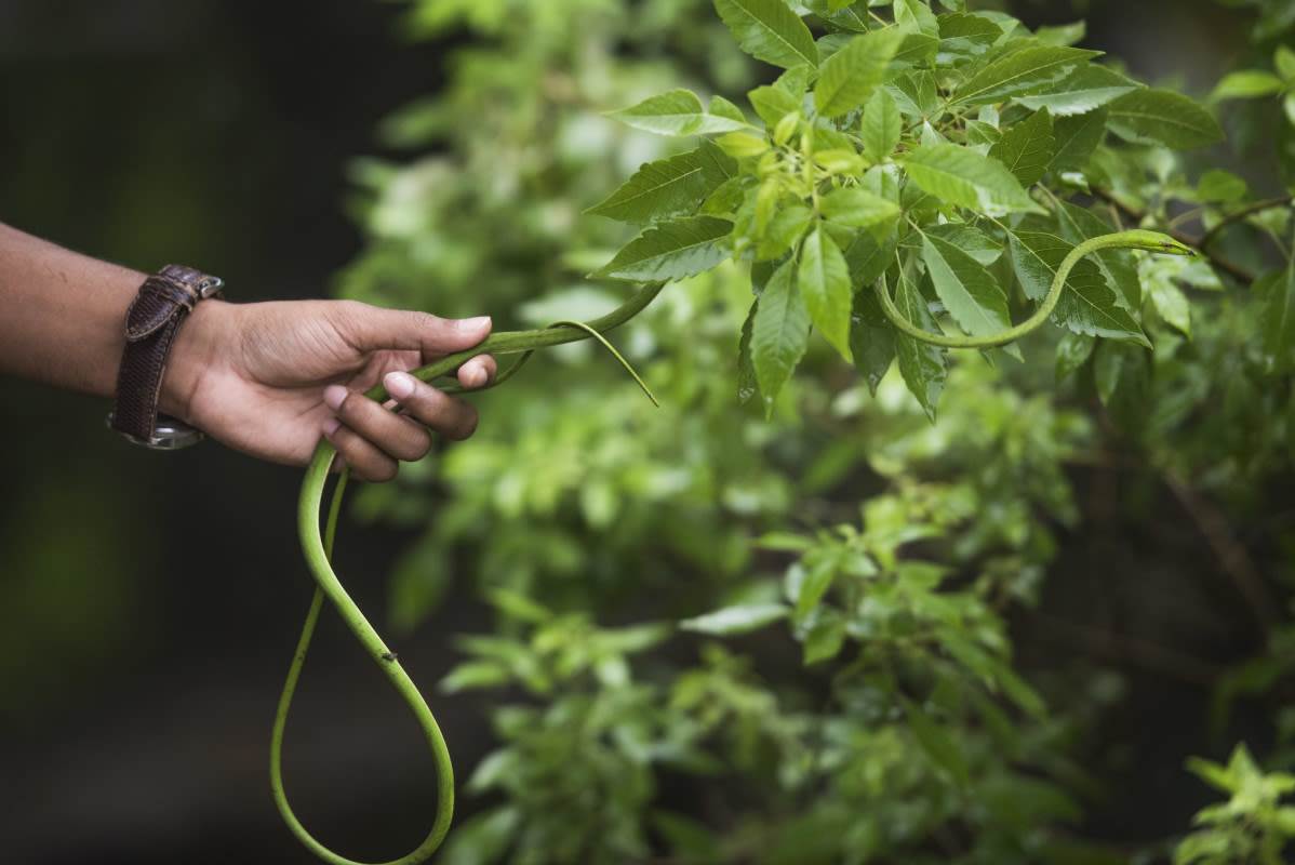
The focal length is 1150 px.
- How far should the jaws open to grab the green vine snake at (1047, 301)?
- 1.1 cm
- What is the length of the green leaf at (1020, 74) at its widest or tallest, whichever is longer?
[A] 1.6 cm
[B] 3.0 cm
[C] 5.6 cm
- [C] 5.6 cm
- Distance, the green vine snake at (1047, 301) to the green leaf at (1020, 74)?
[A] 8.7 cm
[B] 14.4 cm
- [A] 8.7 cm
